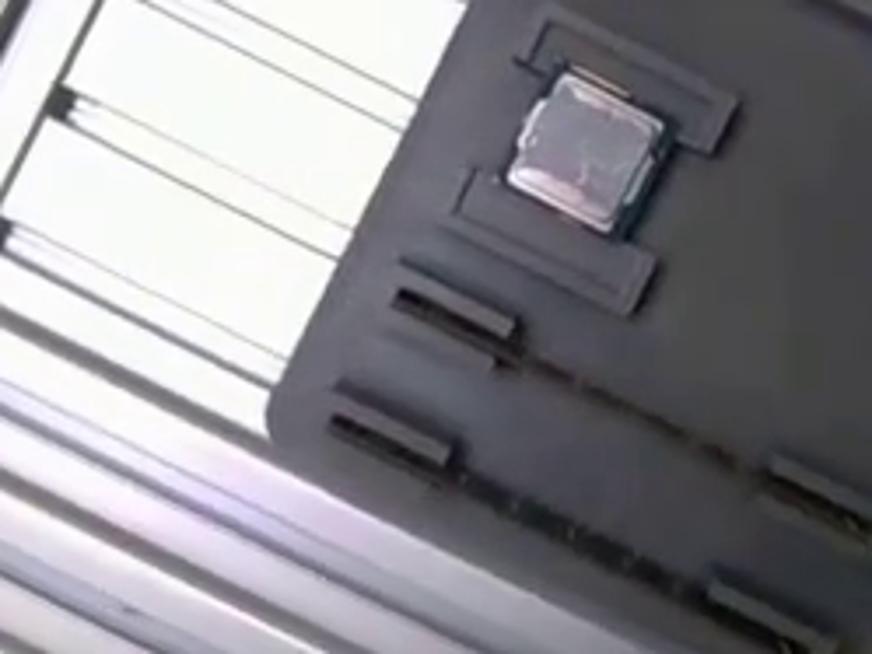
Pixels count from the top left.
The breadth of the silver processor chip seen at <593, 152> is about 3.5 centimeters.
The depth of the silver processor chip seen at <593, 152> is 35.6 centimeters.
